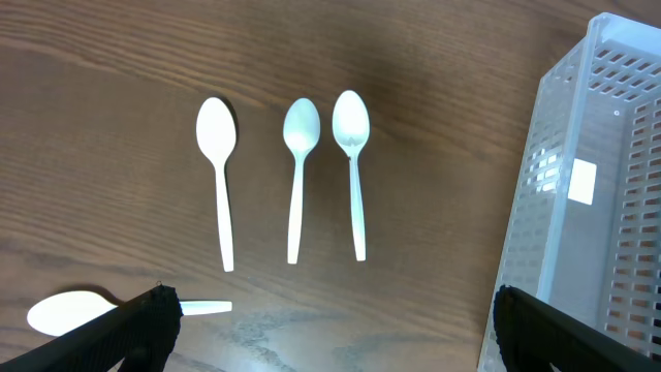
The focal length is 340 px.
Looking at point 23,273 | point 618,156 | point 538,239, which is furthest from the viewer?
point 618,156

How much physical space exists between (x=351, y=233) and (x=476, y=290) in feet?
0.438

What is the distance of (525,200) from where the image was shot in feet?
1.053

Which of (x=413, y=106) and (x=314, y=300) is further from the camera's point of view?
(x=413, y=106)

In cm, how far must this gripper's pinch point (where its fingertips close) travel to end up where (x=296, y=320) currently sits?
23.6

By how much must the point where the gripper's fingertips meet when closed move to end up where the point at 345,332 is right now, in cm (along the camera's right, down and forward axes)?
(1.3, 10.2, 21.6)

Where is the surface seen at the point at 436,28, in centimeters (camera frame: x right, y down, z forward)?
(11.8, -18.0, 37.9)

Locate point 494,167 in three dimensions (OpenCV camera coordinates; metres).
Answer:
(0.169, -0.019, 0.350)

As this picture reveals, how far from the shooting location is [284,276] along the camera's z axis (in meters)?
0.318

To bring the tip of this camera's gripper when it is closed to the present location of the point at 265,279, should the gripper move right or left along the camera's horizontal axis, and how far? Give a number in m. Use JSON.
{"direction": "left", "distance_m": 0.062}

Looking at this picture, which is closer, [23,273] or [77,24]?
[23,273]

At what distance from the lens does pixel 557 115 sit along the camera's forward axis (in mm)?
310

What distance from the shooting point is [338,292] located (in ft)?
1.042

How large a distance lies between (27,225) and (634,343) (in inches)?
21.96

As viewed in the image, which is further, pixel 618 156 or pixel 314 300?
pixel 618 156

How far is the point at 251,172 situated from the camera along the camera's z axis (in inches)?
13.22

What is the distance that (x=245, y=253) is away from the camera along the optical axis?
0.320 m

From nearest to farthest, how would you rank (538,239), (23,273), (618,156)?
(538,239) < (23,273) < (618,156)

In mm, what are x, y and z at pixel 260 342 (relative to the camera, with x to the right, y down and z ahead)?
(-66, 143, 306)

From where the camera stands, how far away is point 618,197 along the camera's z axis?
344 mm

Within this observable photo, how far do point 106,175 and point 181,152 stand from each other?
0.075 meters

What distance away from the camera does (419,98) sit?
361mm

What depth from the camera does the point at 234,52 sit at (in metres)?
0.360

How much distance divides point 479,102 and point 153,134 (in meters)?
0.345

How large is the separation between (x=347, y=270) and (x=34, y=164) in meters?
0.324

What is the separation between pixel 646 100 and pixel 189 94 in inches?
18.77

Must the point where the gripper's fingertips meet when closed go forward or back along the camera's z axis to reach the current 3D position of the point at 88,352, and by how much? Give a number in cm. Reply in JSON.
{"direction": "back", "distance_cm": 3.1}
